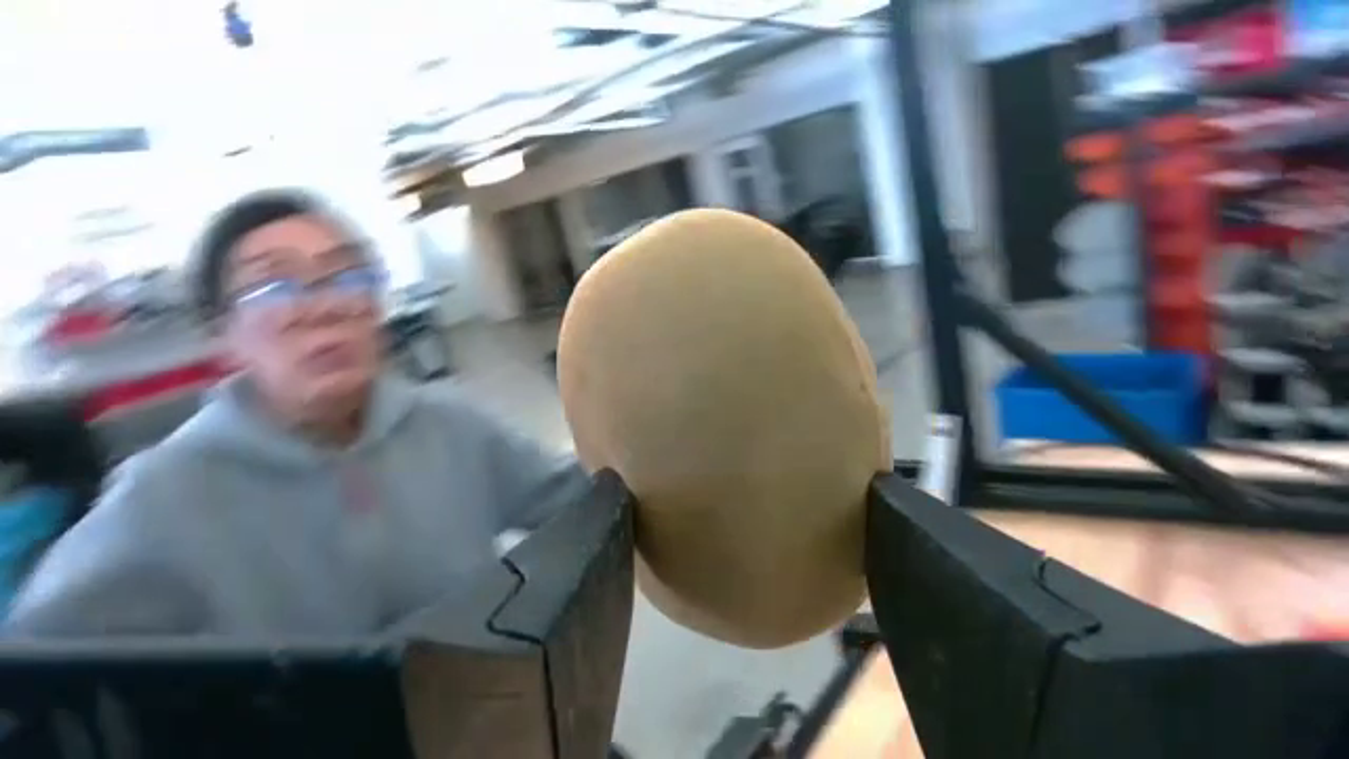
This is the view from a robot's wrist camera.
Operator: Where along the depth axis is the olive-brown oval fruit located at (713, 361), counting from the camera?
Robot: 9 centimetres.
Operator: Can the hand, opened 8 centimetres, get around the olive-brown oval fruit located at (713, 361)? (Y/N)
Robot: Y.
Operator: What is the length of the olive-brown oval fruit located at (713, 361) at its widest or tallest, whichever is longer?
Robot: 7 centimetres.
